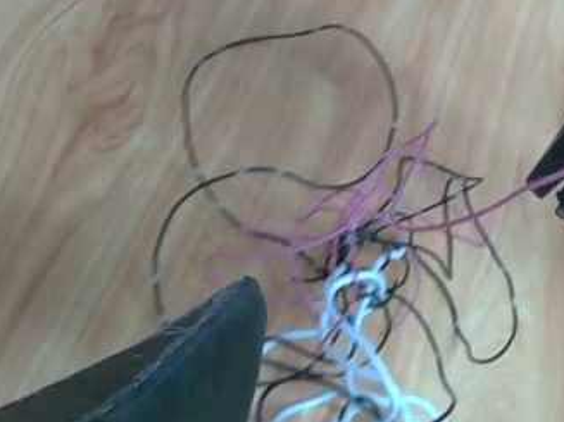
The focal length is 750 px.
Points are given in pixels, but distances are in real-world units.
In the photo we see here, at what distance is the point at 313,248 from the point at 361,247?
2.1cm

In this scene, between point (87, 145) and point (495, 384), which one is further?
point (495, 384)

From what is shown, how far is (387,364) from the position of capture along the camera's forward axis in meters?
0.287

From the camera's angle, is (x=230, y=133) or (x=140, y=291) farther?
(x=230, y=133)

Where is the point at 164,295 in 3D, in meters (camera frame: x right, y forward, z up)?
(-0.037, 0.257, -0.028)

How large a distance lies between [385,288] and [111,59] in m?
0.129

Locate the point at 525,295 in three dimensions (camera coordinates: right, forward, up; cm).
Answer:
(11.2, 33.2, -3.9)

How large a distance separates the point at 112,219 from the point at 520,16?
25.5 centimetres

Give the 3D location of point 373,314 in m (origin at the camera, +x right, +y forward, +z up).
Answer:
(0.036, 0.291, -0.040)

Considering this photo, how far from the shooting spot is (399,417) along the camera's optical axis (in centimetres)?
27.9

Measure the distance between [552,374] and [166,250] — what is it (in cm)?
18.2

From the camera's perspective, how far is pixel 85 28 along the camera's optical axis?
27.5cm

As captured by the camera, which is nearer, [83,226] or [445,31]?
[83,226]

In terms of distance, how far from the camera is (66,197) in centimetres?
25.3

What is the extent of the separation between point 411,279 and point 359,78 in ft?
0.299

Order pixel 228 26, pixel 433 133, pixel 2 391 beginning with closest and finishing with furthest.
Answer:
pixel 2 391, pixel 228 26, pixel 433 133

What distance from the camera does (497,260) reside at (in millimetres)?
330

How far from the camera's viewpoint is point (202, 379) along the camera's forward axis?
11.3 cm

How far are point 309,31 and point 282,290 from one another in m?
0.115

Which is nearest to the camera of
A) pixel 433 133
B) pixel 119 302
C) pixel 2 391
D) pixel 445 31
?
pixel 2 391

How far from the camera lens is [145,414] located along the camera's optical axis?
0.092 meters

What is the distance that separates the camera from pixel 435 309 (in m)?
0.305

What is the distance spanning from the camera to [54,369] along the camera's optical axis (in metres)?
0.235
